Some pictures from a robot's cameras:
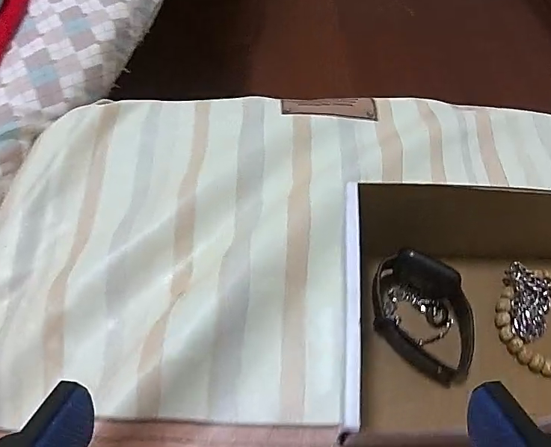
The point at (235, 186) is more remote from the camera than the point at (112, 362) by 66mm.
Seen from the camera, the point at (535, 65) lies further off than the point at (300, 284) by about 809mm.
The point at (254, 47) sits 1143mm from the camera.
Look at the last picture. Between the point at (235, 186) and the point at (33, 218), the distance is 154mm.
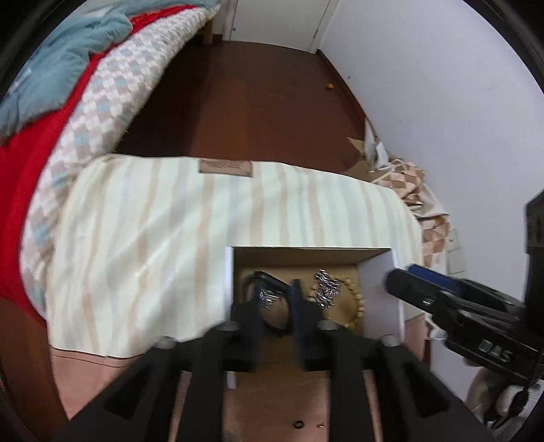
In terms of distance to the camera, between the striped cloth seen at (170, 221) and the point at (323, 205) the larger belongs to the point at (323, 205).
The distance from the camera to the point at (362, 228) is 290mm.
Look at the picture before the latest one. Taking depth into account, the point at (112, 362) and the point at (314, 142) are 201mm apart.
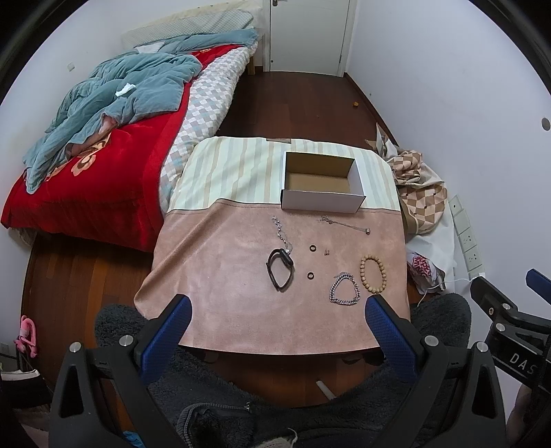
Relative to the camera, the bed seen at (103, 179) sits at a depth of 457mm.
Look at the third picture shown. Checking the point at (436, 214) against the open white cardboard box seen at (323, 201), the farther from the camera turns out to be the point at (436, 214).
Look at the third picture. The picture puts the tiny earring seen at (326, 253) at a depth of 428mm.
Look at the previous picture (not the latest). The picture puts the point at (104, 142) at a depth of 261mm.
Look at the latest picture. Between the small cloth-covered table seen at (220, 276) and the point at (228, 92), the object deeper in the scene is the point at (228, 92).
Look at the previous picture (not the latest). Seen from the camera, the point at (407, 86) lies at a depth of 708mm.
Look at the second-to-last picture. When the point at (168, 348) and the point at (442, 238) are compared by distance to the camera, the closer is the point at (168, 348).
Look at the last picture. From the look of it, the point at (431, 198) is 760mm from the camera.
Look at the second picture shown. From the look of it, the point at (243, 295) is 218mm from the camera.
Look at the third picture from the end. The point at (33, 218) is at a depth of 307mm.
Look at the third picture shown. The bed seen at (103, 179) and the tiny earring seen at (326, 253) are 654mm apart.
